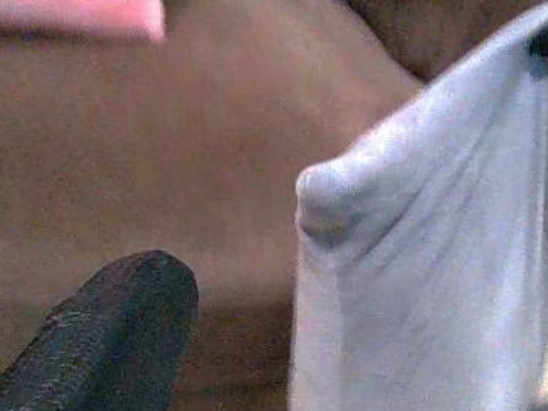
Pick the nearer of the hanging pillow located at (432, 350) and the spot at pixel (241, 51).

the hanging pillow located at (432, 350)

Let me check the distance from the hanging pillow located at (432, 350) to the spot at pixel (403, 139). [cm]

12.0 centimeters

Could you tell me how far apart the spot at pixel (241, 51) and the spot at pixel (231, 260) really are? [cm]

22.8 centimeters

